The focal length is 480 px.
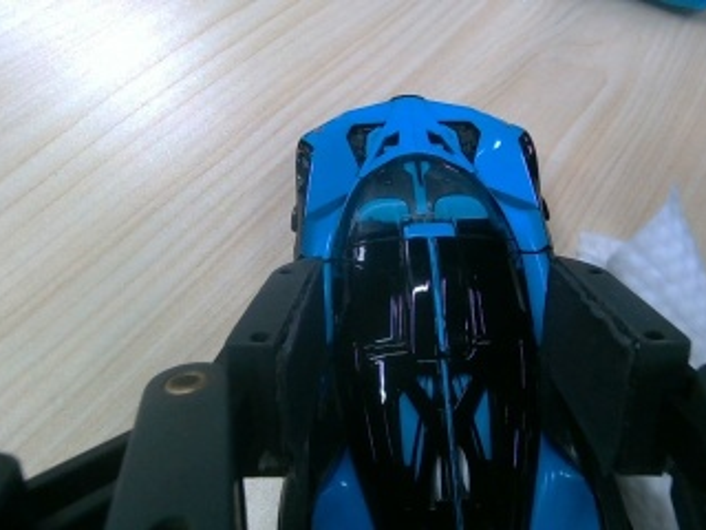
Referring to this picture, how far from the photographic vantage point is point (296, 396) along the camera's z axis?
0.07m

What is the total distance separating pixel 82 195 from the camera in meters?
0.16

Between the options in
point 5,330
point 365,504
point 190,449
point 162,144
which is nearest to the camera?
point 190,449

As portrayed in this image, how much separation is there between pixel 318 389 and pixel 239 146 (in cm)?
10.8

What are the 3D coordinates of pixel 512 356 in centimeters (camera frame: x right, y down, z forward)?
(2.9, 1.7, 8.5)

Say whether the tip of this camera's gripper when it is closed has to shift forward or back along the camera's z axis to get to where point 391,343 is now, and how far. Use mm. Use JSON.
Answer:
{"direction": "back", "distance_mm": 26}

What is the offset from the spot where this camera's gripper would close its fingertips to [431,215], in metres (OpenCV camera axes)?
(0.001, -0.019, 0.007)

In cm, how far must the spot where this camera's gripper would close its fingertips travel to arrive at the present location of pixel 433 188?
3.0

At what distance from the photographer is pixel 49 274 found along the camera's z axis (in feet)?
0.48

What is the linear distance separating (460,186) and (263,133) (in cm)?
7.8

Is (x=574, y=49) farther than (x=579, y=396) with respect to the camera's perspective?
Yes

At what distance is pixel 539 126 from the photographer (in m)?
0.17

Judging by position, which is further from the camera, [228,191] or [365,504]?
[228,191]

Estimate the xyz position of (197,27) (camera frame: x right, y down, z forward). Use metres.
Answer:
(-0.062, -0.096, 0.197)

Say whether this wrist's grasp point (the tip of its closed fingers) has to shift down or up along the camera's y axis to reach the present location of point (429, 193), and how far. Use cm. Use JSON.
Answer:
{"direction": "up", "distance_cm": 2.5}

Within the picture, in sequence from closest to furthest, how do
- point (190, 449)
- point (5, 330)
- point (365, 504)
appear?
point (190, 449), point (365, 504), point (5, 330)

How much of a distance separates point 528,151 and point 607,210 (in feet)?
0.13

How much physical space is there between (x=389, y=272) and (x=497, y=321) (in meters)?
0.02

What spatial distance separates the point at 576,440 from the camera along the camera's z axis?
8.1 centimetres

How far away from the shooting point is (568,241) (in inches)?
5.64

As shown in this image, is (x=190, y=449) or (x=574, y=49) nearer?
(x=190, y=449)

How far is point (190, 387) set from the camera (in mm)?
65

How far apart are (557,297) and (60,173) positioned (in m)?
0.16

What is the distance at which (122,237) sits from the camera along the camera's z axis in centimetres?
15.2

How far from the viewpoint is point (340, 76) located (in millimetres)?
180

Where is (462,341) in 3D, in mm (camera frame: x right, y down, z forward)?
(22, 15, 95)

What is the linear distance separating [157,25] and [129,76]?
29 millimetres
